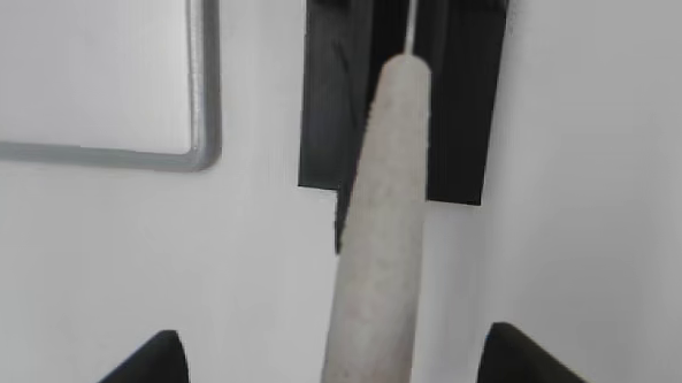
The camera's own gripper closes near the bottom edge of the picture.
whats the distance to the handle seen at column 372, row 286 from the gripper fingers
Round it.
It measures 0.03 m.
